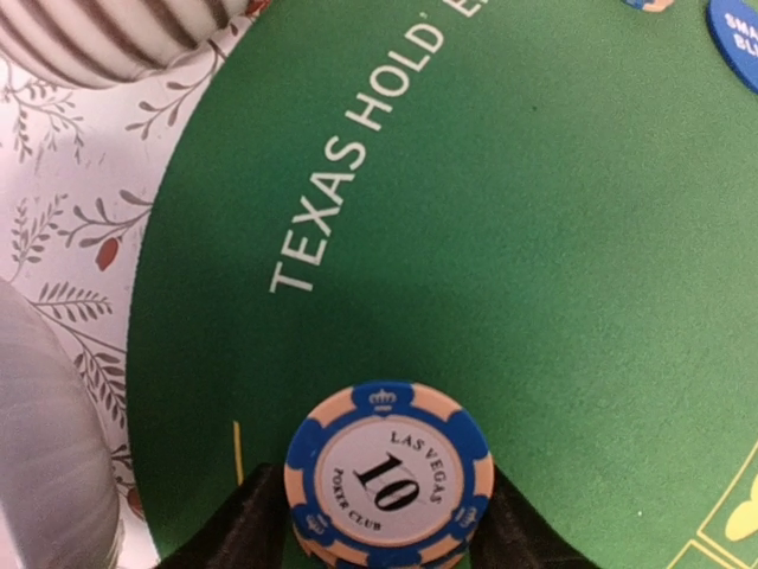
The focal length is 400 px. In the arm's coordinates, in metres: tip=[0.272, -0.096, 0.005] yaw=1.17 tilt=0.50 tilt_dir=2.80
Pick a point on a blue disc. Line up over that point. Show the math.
Blue disc: pixel (391, 468)
Where the gripper would land: (376, 483)
Error right in the picture ≈ 0.004 m
Error up in the picture ≈ 0.016 m
Picture right, in the arm's axes = (cos(yaw), sin(yaw)) = (cos(1.17), sin(1.17)) = (0.390, 0.921)
Picture up, in the arm's axes = (-sin(yaw), cos(yaw)) = (-0.921, 0.390)
Move = error right · picture right + error up · picture up = 0.004 · (0.390, 0.921) + 0.016 · (-0.921, 0.390) = (-0.013, 0.010) m
New position = tip + move = (0.272, -0.096) + (-0.013, 0.010) = (0.259, -0.086) m
Length of the move = √((-0.013)² + 0.010²) = 0.016 m
Lined up to begin with (within 0.02 m)? 0.016 < 0.02, so yes
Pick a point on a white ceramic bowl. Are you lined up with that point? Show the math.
White ceramic bowl: pixel (59, 494)
Where the gripper would land: (376, 483)
Error right in the picture ≈ -0.057 m
Error up in the picture ≈ 0.009 m (measured in the arm's xy plane; from this camera angle, the point appears below the landing spot)
Picture right, in the arm's axes = (cos(yaw), sin(yaw)) = (cos(1.17), sin(1.17)) = (0.390, 0.921)
Picture up, in the arm's axes = (-sin(yaw), cos(yaw)) = (-0.921, 0.390)
Move = error right · picture right + error up · picture up = -0.057 · (0.390, 0.921) + 0.009 · (-0.921, 0.390) = (-0.031, -0.049) m
New position = tip + move = (0.272, -0.096) + (-0.031, -0.049) = (0.241, -0.145) m
Length of the move = √((-0.031)² + (-0.049)²) = 0.058 m
Lined up (within 0.02 m)? 0.058 ≥ 0.02, so no
